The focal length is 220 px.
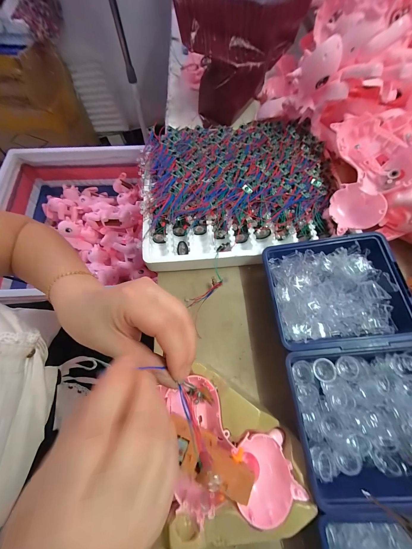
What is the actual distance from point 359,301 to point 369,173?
196mm

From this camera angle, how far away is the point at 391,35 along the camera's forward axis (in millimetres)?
290

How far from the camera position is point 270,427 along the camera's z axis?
0.808 feet

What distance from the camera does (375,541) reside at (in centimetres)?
20.7

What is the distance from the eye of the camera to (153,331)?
0.464 feet

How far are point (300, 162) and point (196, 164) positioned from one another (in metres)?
0.18

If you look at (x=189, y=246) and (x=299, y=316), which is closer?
(x=299, y=316)

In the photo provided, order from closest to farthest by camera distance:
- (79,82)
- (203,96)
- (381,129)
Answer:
(381,129) < (203,96) < (79,82)

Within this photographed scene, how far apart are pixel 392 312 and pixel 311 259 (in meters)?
0.12

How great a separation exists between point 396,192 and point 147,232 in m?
0.35

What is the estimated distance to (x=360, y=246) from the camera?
30.9 cm

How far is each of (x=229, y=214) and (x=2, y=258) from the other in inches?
12.39

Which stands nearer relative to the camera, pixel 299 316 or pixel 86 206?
pixel 299 316

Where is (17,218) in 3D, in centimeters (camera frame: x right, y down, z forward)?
(-25.1, -7.5, 28.8)

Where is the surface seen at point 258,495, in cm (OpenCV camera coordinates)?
(5.3, 22.3, 21.8)

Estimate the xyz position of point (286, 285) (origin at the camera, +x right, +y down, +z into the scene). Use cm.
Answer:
(11.0, 1.5, 29.4)

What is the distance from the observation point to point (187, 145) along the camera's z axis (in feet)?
1.27

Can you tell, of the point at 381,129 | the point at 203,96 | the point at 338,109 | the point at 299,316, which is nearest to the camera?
the point at 299,316

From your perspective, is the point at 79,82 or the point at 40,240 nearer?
the point at 40,240

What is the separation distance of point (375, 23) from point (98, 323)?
48.1 cm

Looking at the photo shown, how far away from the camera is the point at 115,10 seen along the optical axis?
783 mm

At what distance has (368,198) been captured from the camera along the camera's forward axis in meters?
0.32

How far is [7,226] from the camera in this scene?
278 mm
